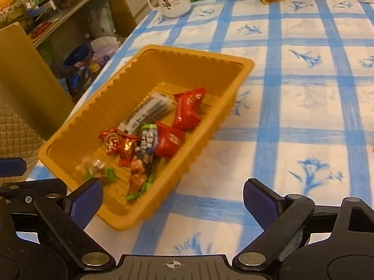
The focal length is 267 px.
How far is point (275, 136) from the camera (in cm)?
32.8
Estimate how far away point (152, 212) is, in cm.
30.5
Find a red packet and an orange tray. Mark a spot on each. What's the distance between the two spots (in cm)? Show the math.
Red packet: pixel (188, 109), depth ≈ 37.1 cm
Orange tray: pixel (102, 107), depth ≈ 41.7 cm
Offset in the image plane ≈ 13.3 cm
Depth offset = 41.7 − 37.1 = 4.6 cm
Distance = √(offset in the image plane² + depth offset²) = √(13.3² + 4.6²) = 14.1 cm
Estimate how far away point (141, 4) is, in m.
1.36
